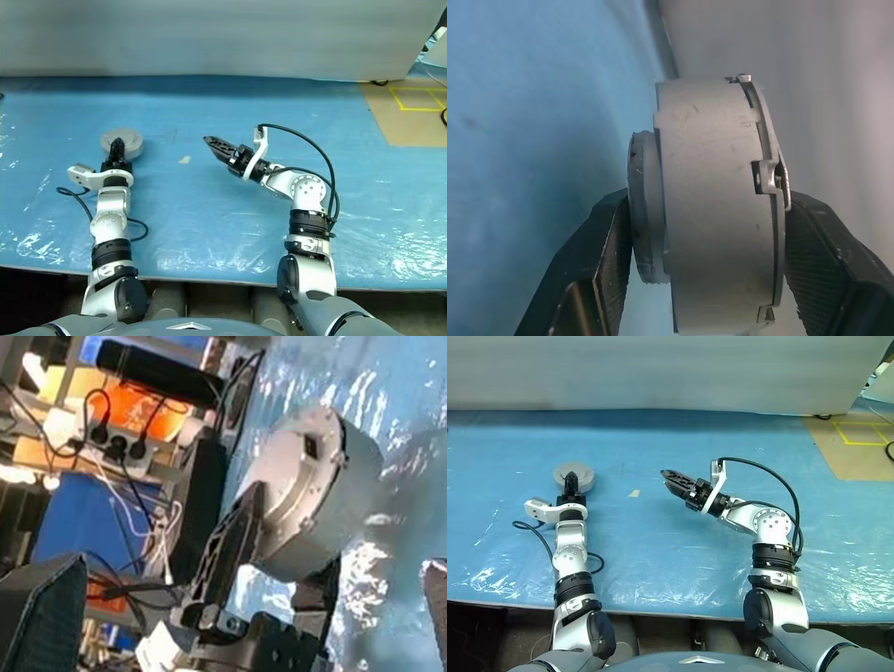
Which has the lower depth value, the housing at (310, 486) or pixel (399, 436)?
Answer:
The housing at (310, 486).
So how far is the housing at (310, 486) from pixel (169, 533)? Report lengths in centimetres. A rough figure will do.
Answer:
57 centimetres.
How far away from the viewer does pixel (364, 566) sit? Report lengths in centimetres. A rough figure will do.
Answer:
36 centimetres.
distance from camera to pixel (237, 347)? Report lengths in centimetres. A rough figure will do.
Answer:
120 centimetres.
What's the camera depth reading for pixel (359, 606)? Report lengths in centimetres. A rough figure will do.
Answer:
35 centimetres.
